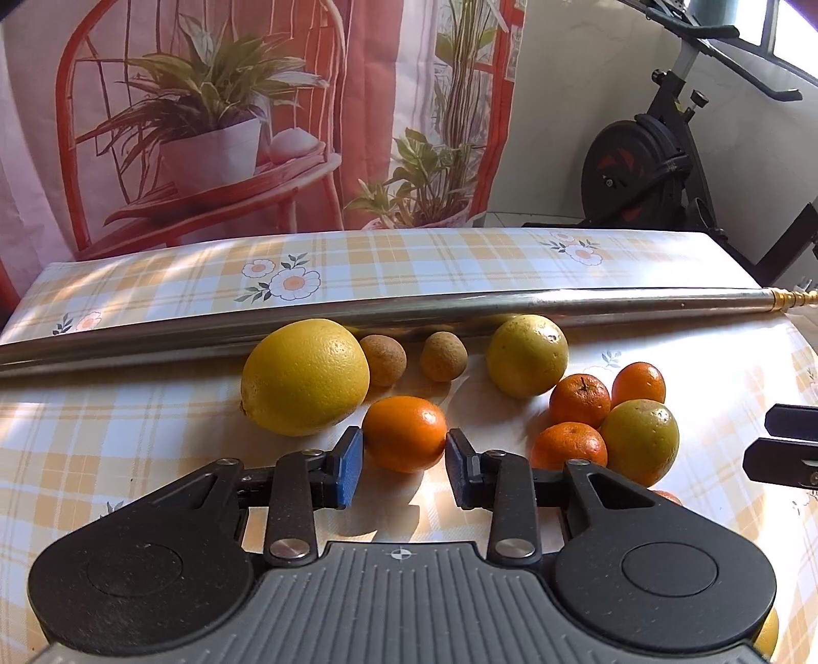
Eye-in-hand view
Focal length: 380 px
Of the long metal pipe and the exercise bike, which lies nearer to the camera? The long metal pipe.
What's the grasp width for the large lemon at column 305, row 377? 6.2 centimetres.
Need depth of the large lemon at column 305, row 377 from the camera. 16.2 centimetres.
